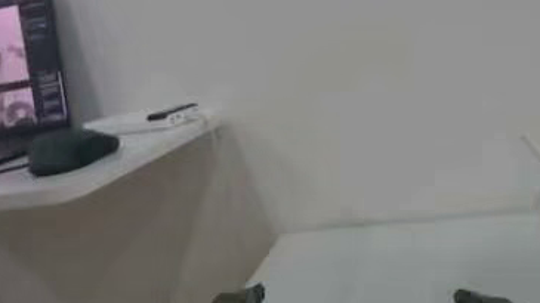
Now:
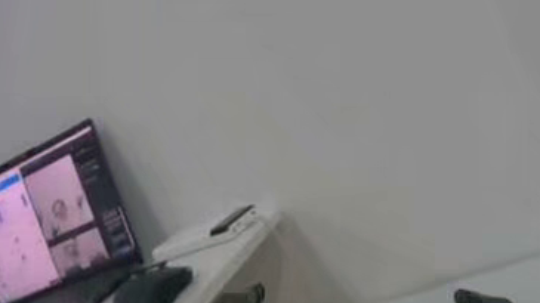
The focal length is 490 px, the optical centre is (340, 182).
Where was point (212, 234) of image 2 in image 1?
[149, 119]
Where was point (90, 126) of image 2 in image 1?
out of view
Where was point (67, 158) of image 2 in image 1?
[13, 9]
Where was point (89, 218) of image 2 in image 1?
[24, 76]
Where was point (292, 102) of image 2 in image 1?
[259, 12]
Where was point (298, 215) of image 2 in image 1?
[238, 126]
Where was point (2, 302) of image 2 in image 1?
out of view
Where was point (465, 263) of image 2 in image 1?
[383, 209]
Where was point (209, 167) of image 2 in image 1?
[161, 56]
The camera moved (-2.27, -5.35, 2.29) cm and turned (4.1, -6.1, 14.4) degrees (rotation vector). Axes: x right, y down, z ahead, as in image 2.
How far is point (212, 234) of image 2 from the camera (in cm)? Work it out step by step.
Match in image 1: (149, 119)
Lens distortion: small
Without the rotation = (149, 119) rotated by (-4.1, 6.1, -14.4) degrees = (202, 197)
Disparity in y = 197 - 234 = -37 px
Pixels from centre = 197 - 182 = 15 px
Depth = (focal length · move down - pixels from centre · move ahead) / disparity = (490 · (-5.35) - 15 · 2.29) / (-37) = (-2621.5 - 34.35) / (-37) = -2655.85 / (-37) = 71.8 cm
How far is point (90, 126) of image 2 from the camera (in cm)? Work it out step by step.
Match in image 1: out of view, so can't triangulate
Depth by eye ≈ 81.6 cm
